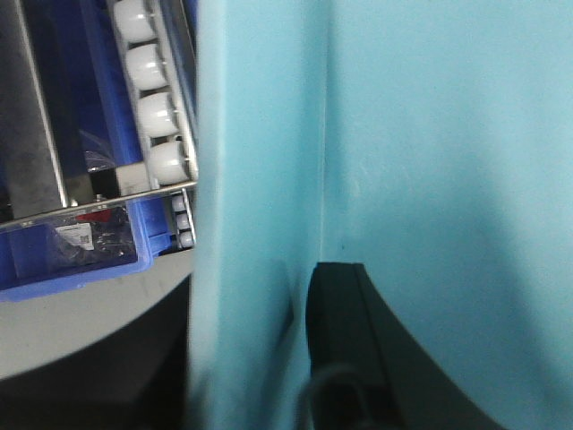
Operator: Depth to the shelf at (35, 134), please. Answer in cm.
Robot: 29.5 cm.
Operator: How far into the scene is the blue tub at (431, 134), counting from the camera? Answer in cm.
Robot: 16.9 cm.
Operator: Tell me the distance from the viewpoint to pixel (136, 356). Answer in cm.
Robot: 7.0 cm.
Operator: Does pixel (209, 239) appear closer to the camera than pixel (40, 21) in this picture? Write 1 for yes and 0 for no.
Robot: 1
Operator: Please compute the straight-line distance between pixel (567, 252) and the shelf at (35, 134). Answer in cm.
Robot: 30.2 cm.
Operator: How far does pixel (406, 79) lie from the point of view of this shot? Answer in cm.
Robot: 17.3 cm.
Operator: Are the camera and pixel (214, 253) separated by more than 20 cm? Write 1 for yes and 0 for no.
Robot: 0
Operator: How far off is pixel (567, 252) from whoever took this picture? Answer in cm.
Robot: 16.0 cm.
